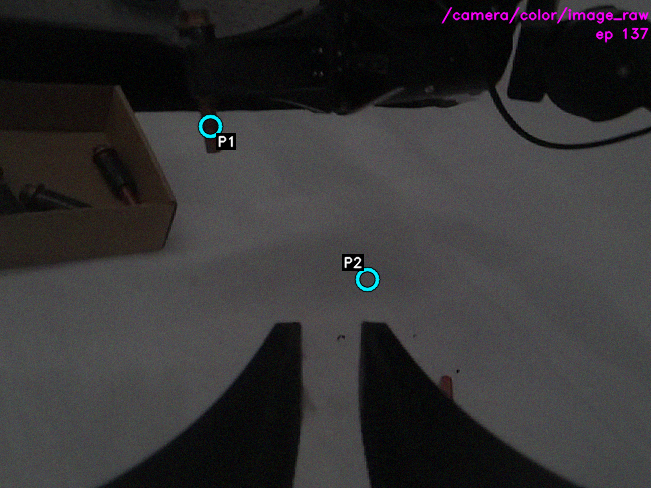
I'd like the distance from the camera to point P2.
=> Maybe 0.455 m.
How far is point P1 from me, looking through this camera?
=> 0.282 m from the camera.
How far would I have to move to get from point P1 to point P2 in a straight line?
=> Somewhere around 0.226 m.
